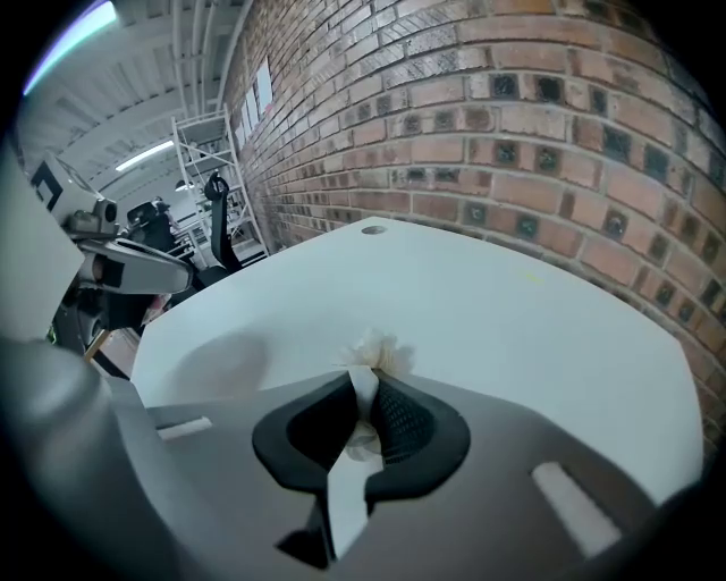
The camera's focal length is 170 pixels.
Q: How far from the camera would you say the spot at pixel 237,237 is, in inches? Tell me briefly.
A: I'd say 101.0 inches.
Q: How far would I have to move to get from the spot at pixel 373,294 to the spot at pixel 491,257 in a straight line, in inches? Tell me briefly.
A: Roughly 8.3 inches in a straight line.
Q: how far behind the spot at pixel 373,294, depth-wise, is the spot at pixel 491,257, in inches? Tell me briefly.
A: Approximately 1.7 inches.
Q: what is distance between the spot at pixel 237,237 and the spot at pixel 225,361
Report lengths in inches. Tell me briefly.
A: Just about 132.4 inches.
